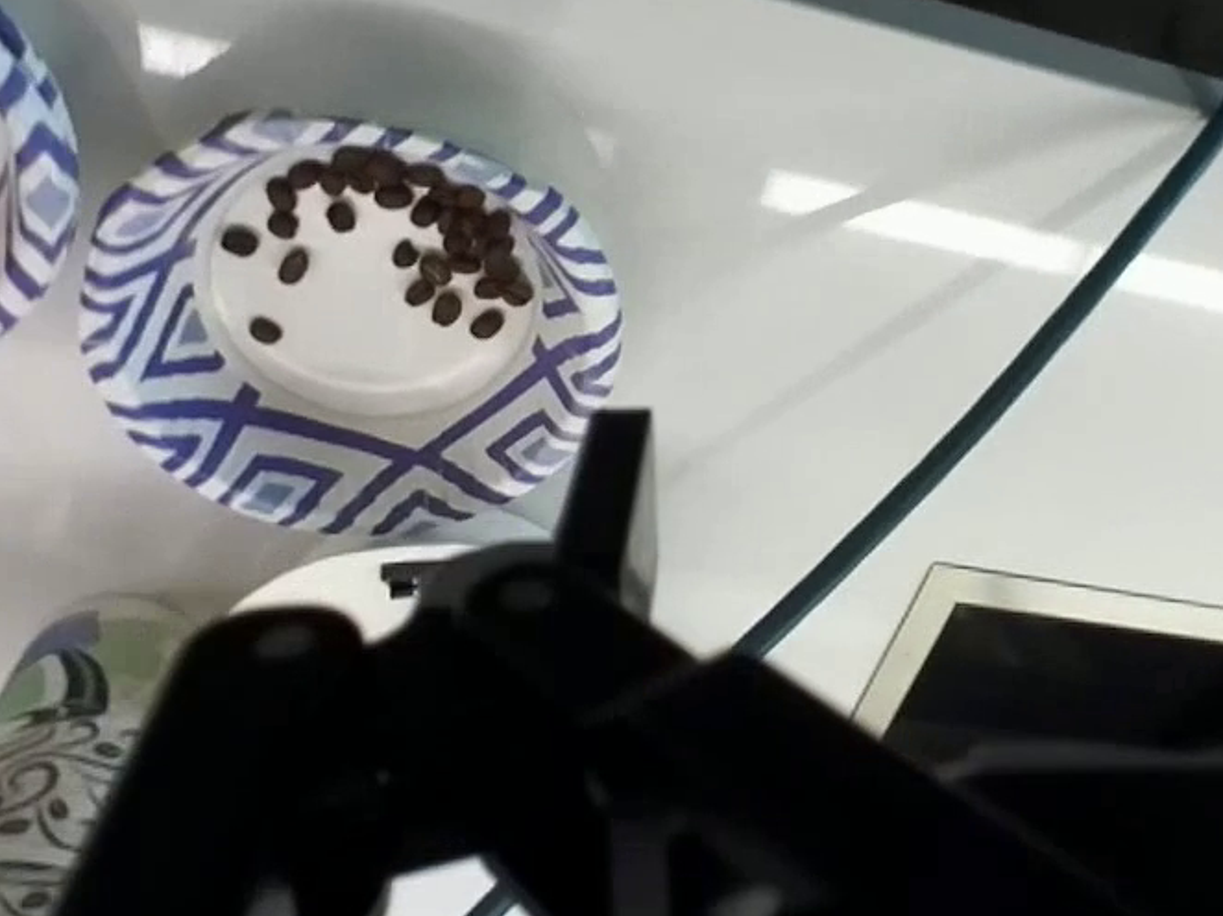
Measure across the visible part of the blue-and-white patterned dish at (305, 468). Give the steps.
Physical size ≈ 14.8 cm
Edges: (83, 284), (613, 372)
Size in the image = √((613 - 83)² + (372 - 284)²) = 537 px
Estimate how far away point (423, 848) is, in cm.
11.6
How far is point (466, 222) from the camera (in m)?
0.411
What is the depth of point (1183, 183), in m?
0.407
